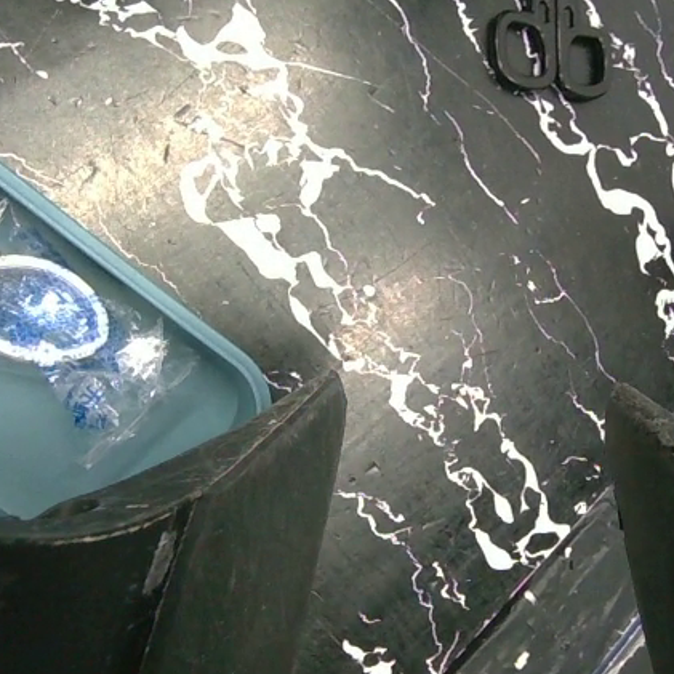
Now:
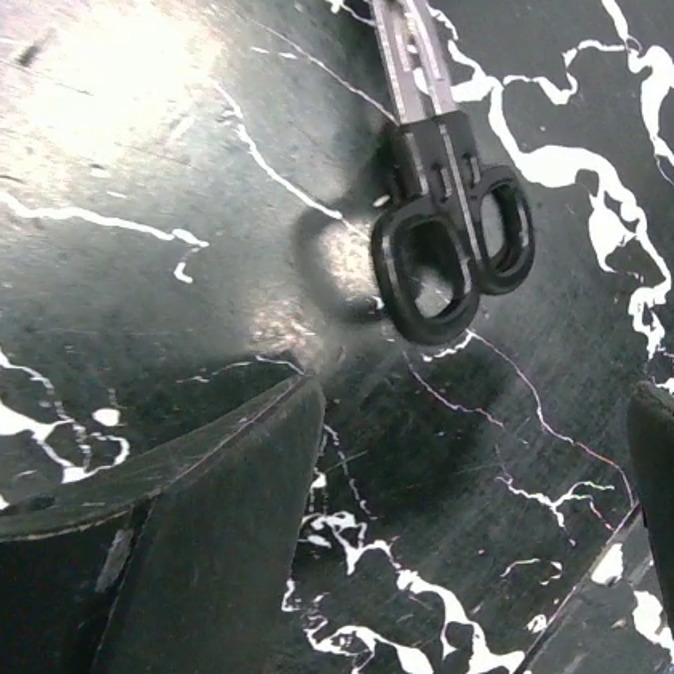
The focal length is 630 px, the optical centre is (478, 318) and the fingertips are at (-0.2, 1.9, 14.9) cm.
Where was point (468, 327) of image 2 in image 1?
[561, 287]
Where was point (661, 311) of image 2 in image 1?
out of view
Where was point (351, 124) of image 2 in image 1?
[514, 154]
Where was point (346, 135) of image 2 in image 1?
[511, 160]
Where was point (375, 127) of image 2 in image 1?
[527, 159]
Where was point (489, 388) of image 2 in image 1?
[569, 330]
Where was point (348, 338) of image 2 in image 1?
[496, 276]
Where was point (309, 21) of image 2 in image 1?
[502, 96]
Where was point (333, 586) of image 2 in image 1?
[465, 436]
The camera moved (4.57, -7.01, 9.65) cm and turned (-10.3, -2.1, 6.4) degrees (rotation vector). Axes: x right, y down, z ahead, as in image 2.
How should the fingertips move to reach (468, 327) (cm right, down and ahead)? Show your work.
Same point in image 1: (561, 287)
Lens distortion: small
Without the rotation = (561, 287) rotated by (10.3, 2.1, -6.4) degrees = (577, 160)
Disparity in y = 160 − 327 = -167 px
Pixels from centre = 160 − 318 = -158 px
Depth = (focal length × move down − pixels from centre × move ahead) ÷ disparity = (630 × (-7.01) − (-158) × 9.65) ÷ (-167) = (-4416.3 − (-1524.7)) ÷ (-167) = -2891.6 ÷ (-167) = 17.3 cm
Right of the camera = (x − centre x) × depth ÷ focal length = (468 − 478) × 17.3 ÷ 630 = -0.3 cm
Down from the camera = (y − centre y) × depth ÷ focal length = (327 − 318) × 17.3 ÷ 630 = 0.2 cm
From the fingertips = (right, down, depth) − fingertips = (-0.3, 0.2, 17.3) − (-0.2, 1.9, 14.9) = (-0.1, -1.7, 2.4) cm
Between the fingers? no
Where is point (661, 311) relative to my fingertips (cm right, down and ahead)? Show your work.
Same point in image 1: out of view, so can't triangulate
Depth by eye ≈ 20.7 cm
Right of the camera = (x − centre x) × depth ÷ focal length = (661 − 478) × 20.7 ÷ 630 = 6.0 cm
Down from the camera = (y − centre y) × depth ÷ focal length = (311 − 318) × 20.7 ÷ 630 = -0.2 cm
From the fingertips = (right, down, depth) − fingertips = (6.0, -0.2, 20.7) − (-0.2, 1.9, 14.9) = (6.2, -2.1, 5.8) cm
Between the fingers? no
